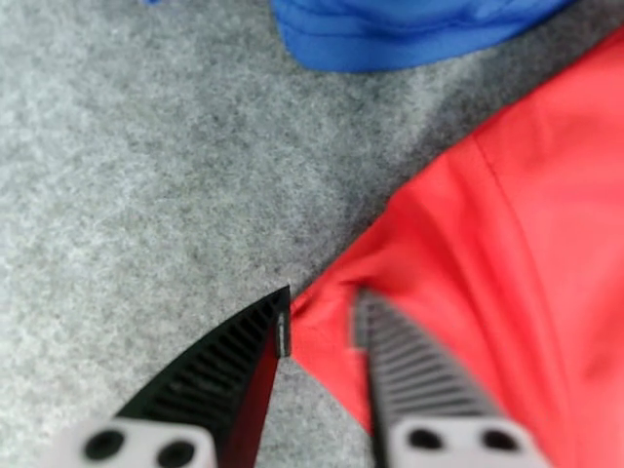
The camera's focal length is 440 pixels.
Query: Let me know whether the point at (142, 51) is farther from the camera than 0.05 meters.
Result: yes
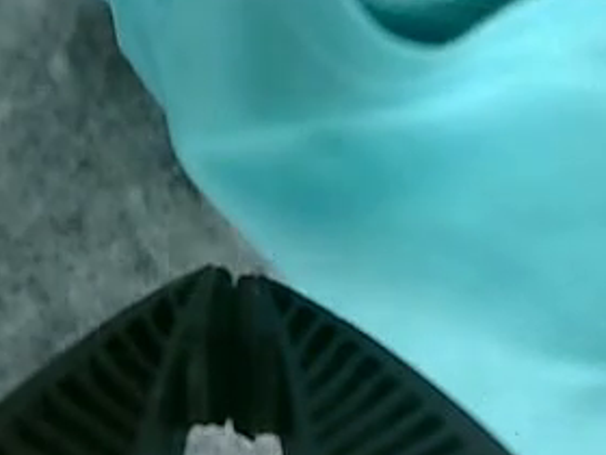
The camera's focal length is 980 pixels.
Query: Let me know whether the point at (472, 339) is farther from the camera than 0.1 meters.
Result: yes
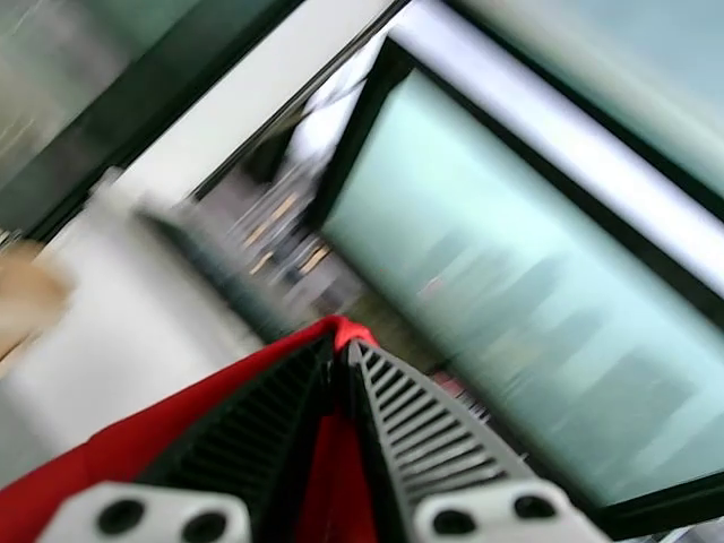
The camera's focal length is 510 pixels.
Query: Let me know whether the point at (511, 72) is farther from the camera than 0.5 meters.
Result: yes
